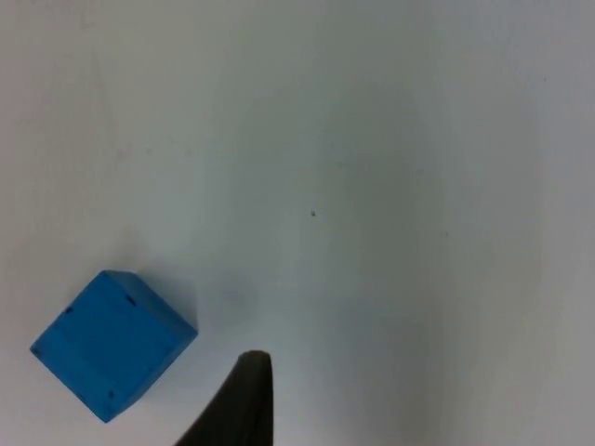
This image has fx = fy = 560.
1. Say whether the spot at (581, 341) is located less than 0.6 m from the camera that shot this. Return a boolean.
True
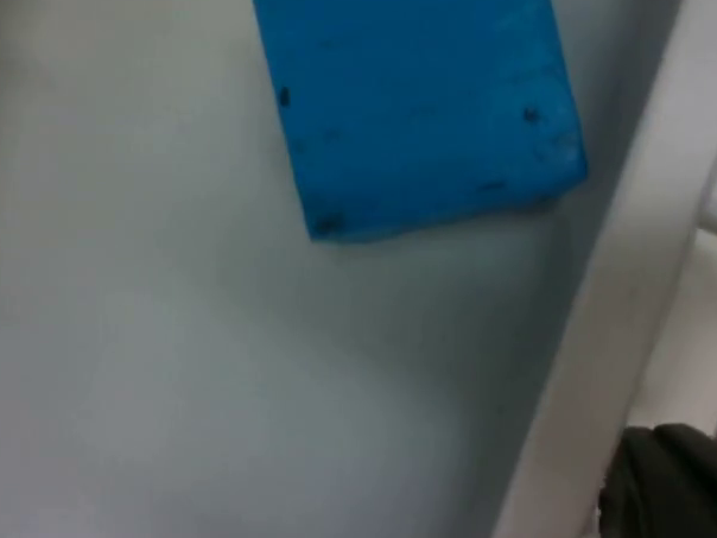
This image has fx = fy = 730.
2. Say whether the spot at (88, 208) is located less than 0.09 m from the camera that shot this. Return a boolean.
False
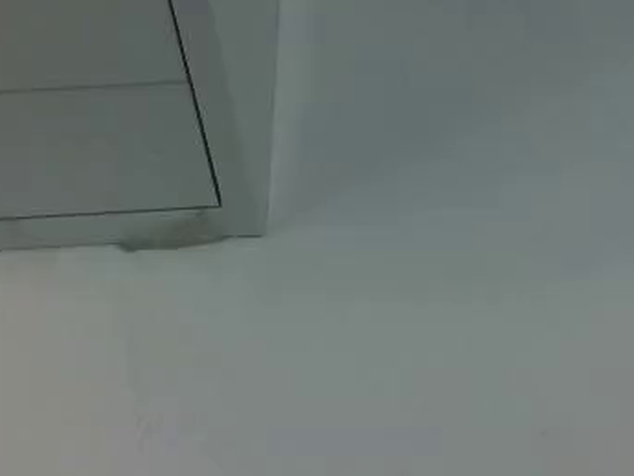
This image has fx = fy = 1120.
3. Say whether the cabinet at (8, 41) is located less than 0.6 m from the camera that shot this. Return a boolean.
True
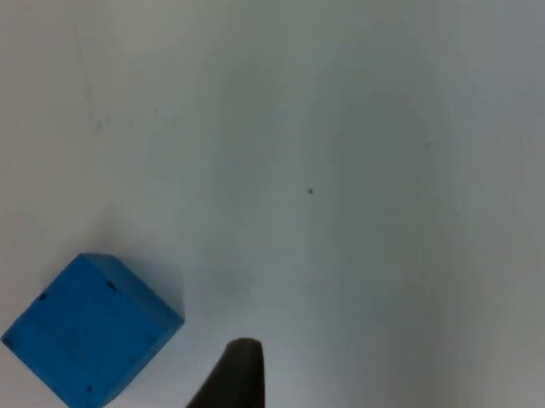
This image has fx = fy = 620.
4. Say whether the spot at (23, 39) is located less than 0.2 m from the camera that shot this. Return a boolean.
False
